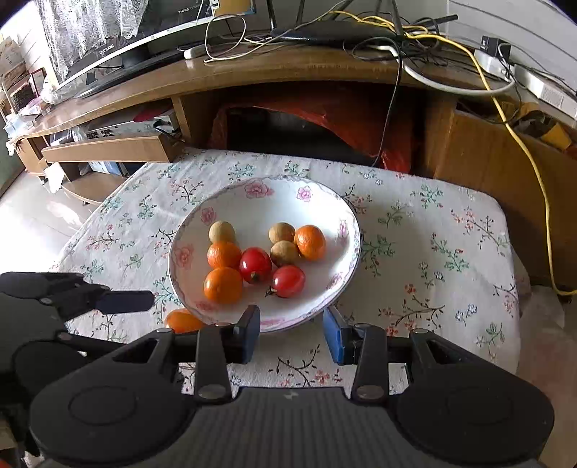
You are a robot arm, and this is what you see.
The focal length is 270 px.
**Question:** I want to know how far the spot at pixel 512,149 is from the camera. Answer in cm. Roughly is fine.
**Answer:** 22 centimeters.

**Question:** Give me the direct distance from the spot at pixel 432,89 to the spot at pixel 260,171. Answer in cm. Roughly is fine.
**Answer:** 26 centimeters.

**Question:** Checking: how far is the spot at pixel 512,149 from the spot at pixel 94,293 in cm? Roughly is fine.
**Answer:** 44 centimeters.

